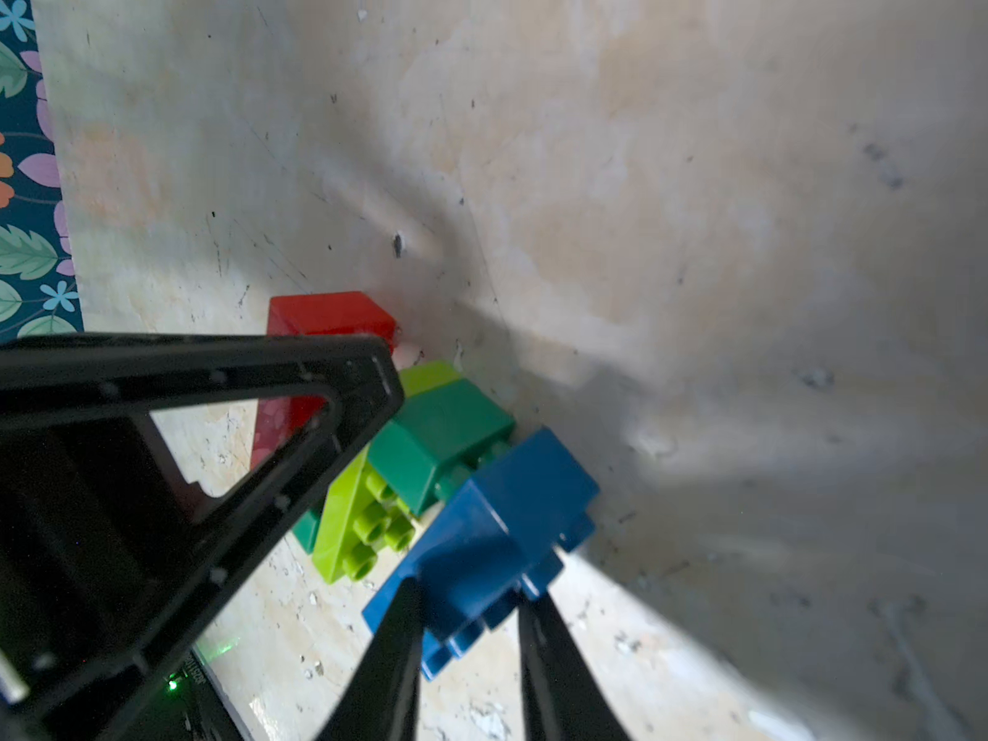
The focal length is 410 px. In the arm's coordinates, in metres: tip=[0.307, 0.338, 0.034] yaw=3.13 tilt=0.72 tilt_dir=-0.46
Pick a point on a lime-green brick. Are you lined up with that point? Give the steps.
Lime-green brick: pixel (355, 532)
Where the gripper would land, going straight down: (462, 596)
Offset right in the image ≈ -0.031 m
Offset up in the image ≈ 0.006 m
Image right, in the arm's axes = (cos(yaw), sin(yaw)) = (cos(3.13), sin(3.13)) = (-1.000, 0.012)
Image up, in the arm's axes = (-sin(yaw), cos(yaw)) = (-0.012, -1.000)
Move = offset right × image right + offset up × image up = -0.031 × (-1.000, 0.012) + 0.006 × (-0.012, -1.000) = (0.031, -0.006) m
Goal = tip + move = (0.307, 0.338) + (0.031, -0.006) = (0.338, 0.332) m
Distance to move = √(0.031² + (-0.006)²) = 0.032 m
Lined up (within 0.02 m)? 0.032 ≥ 0.02, so no
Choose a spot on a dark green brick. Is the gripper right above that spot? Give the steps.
Dark green brick: pixel (438, 436)
Where the gripper would land, going straight down: (462, 596)
Offset right in the image ≈ -0.008 m
Offset up in the image ≈ 0.034 m
Image right, in the arm's axes = (cos(yaw), sin(yaw)) = (cos(3.13), sin(3.13)) = (-1.000, 0.012)
Image up, in the arm's axes = (-sin(yaw), cos(yaw)) = (-0.012, -1.000)
Move = offset right × image right + offset up × image up = -0.008 × (-1.000, 0.012) + 0.034 × (-0.012, -1.000) = (0.008, -0.034) m
Goal = tip + move = (0.307, 0.338) + (0.008, -0.034) = (0.315, 0.304) m
Distance to move = √(0.008² + (-0.034)²) = 0.035 m
Lined up (within 0.02 m)? 0.035 ≥ 0.02, so no
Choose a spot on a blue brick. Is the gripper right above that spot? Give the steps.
Blue brick: pixel (496, 532)
Where the gripper would land, going straight down: (462, 596)
Offset right in the image ≈ 0.012 m
Offset up in the image ≈ 0.022 m
Image right, in the arm's axes = (cos(yaw), sin(yaw)) = (cos(3.13), sin(3.13)) = (-1.000, 0.012)
Image up, in the arm's axes = (-sin(yaw), cos(yaw)) = (-0.012, -1.000)
Move = offset right × image right + offset up × image up = 0.012 × (-1.000, 0.012) + 0.022 × (-0.012, -1.000) = (-0.012, -0.022) m
Goal = tip + move = (0.307, 0.338) + (-0.012, -0.022) = (0.295, 0.316) m
Distance to move = √((-0.012)² + (-0.022)²) = 0.025 m
Lined up (within 0.02 m)? 0.025 ≥ 0.02, so no
